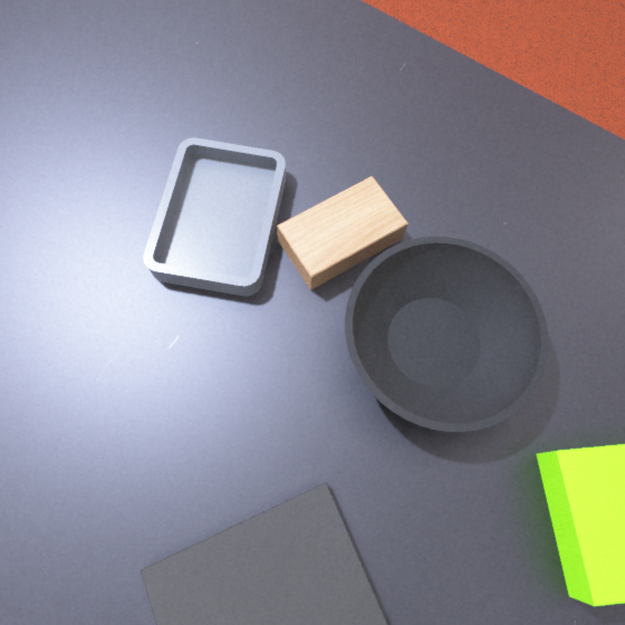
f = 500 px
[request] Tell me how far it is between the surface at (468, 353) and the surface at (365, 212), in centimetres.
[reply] 11.3 cm
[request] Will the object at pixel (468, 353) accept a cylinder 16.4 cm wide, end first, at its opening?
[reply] No
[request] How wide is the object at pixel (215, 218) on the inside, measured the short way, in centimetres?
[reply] 6.5 cm
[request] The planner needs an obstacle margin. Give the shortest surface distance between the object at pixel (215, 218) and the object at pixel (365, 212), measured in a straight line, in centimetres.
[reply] 0.4 cm
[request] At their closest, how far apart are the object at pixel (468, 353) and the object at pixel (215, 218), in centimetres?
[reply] 6.0 cm
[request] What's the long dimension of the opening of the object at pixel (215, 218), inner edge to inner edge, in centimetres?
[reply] 9.3 cm
